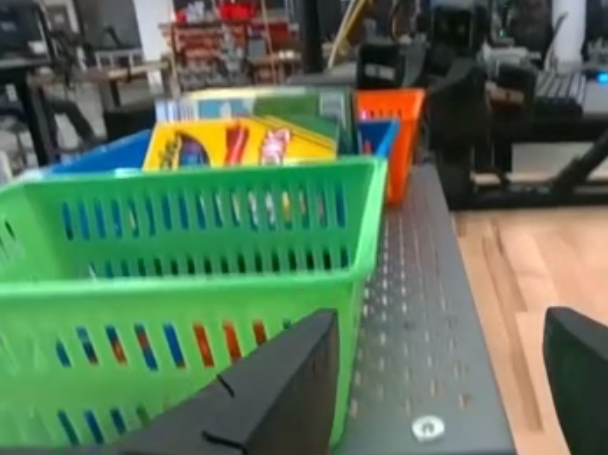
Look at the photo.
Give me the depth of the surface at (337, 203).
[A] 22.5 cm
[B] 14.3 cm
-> A
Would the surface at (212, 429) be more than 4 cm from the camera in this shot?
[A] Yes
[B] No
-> A
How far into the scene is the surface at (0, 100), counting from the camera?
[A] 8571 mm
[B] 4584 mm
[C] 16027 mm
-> B
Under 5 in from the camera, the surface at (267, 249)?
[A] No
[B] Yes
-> A
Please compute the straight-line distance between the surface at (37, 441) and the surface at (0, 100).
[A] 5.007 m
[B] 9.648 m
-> A
